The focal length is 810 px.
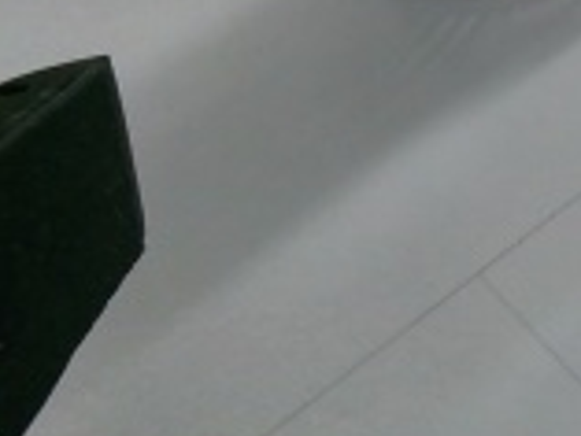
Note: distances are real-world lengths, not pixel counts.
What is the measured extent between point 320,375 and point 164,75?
0.381 feet

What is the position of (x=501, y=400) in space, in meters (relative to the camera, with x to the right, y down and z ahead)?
(0.056, 0.049, 0.212)

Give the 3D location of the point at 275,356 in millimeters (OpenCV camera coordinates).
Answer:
(-3, 37, 225)

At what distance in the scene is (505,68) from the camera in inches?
10.60

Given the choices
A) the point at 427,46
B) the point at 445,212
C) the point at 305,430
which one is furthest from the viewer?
the point at 427,46

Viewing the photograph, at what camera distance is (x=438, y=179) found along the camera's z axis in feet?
0.818

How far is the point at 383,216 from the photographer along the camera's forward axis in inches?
9.61

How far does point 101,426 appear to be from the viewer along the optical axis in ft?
0.725

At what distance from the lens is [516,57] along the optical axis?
27.1 centimetres

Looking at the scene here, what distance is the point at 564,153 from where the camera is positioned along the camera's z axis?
25.0cm

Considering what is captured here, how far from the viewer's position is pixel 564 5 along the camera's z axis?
0.282 meters

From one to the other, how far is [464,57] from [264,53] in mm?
69

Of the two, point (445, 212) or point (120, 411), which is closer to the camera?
point (120, 411)

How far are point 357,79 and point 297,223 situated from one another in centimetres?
5.8

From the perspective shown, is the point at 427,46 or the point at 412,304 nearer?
the point at 412,304

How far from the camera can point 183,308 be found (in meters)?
0.235

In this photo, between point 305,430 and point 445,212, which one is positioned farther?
point 445,212

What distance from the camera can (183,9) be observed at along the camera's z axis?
0.965 feet

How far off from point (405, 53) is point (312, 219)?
7.3cm

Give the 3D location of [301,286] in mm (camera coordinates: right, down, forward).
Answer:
(4, 19, 235)

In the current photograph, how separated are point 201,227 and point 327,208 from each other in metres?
0.037

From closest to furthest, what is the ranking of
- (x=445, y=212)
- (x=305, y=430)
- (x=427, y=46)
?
(x=305, y=430) → (x=445, y=212) → (x=427, y=46)
